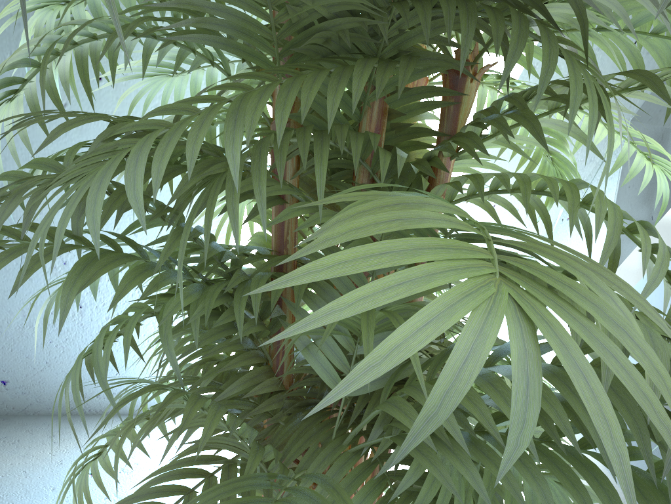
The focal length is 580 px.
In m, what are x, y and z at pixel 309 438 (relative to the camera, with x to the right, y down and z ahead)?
(-0.02, 0.18, 0.55)

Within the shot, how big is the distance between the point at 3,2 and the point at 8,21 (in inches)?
26.9

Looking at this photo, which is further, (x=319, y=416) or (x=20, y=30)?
(x=20, y=30)

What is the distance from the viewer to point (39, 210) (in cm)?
42

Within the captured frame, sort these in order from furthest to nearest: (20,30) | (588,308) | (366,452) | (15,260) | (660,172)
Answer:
(15,260) > (20,30) > (660,172) > (366,452) > (588,308)

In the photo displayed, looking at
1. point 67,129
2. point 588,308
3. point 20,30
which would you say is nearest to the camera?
point 588,308

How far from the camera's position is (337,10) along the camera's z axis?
491 millimetres

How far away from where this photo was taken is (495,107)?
1.73ft

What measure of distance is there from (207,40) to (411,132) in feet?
0.73

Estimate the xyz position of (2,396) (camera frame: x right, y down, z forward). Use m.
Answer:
(-1.25, 0.55, 2.19)

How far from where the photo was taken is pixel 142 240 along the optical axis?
5.81 ft

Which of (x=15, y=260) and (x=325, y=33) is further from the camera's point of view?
(x=15, y=260)

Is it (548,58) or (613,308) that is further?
(548,58)

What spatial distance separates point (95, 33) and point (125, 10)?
0.04 meters

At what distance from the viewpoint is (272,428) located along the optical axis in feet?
1.96

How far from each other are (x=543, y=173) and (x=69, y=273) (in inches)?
26.7

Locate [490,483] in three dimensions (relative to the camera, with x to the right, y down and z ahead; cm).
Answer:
(13, 20, 49)

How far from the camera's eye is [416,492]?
496 millimetres

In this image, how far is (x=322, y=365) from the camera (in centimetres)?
53

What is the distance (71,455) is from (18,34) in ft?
4.71

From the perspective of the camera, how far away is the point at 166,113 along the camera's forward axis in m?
0.45

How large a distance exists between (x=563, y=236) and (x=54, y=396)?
1989 mm

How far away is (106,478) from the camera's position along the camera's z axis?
1929mm
